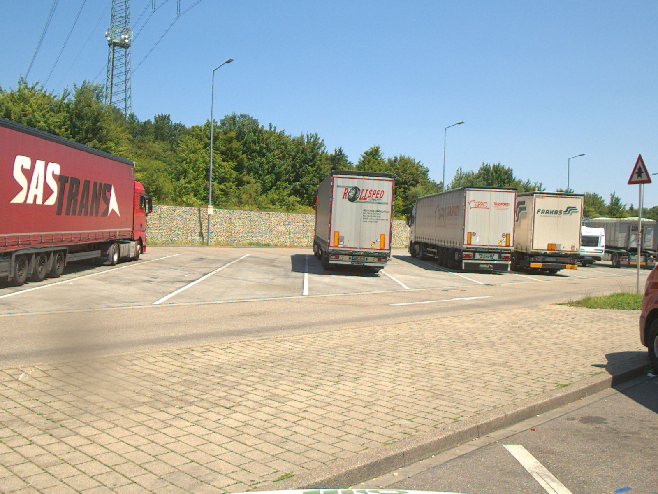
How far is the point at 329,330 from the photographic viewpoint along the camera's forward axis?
9.96m

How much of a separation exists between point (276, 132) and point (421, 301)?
43.3 m

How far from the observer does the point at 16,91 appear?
4328 centimetres

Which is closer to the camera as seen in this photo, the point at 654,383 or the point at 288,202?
the point at 654,383

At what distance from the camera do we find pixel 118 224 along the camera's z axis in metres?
25.9

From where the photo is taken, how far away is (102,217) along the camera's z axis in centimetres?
2380

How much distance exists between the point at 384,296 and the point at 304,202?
40.9 meters

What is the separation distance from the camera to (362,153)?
7074 cm

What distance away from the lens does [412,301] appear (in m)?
17.4

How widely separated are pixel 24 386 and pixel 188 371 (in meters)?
1.59

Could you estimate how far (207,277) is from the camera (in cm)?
2271

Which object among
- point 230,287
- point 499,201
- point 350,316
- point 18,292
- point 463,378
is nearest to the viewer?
point 463,378

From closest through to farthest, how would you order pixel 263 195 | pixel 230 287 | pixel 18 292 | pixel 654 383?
pixel 654 383 → pixel 18 292 → pixel 230 287 → pixel 263 195

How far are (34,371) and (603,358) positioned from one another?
6744 mm

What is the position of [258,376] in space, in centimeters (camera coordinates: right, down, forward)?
(-72, 127, 682)

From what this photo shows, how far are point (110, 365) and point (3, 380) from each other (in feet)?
3.57

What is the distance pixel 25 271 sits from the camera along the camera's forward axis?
1774 centimetres

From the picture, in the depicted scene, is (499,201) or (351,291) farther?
(499,201)

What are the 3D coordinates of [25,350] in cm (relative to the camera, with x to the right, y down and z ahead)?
(-391, 127, 851)

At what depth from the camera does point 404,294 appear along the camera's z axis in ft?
64.4

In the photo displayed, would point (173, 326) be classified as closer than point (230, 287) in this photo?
Yes

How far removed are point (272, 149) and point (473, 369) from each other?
51.9 meters

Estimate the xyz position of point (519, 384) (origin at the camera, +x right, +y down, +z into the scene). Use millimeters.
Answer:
(1968, 1356, 6908)
